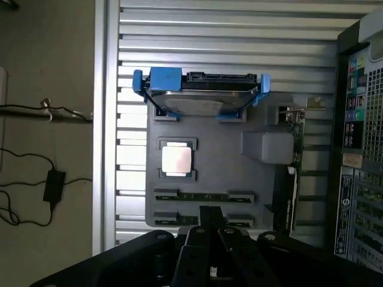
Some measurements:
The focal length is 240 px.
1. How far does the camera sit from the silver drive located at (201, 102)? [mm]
That's 239 mm.
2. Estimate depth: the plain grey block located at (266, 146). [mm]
Depth: 215 mm.
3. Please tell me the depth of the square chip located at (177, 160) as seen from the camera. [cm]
It's 34.0 cm away.
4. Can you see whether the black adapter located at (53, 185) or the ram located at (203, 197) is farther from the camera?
The black adapter is further.
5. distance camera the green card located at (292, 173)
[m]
0.279 m from the camera.
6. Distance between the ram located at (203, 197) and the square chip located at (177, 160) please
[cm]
Roughly 6.9 cm.
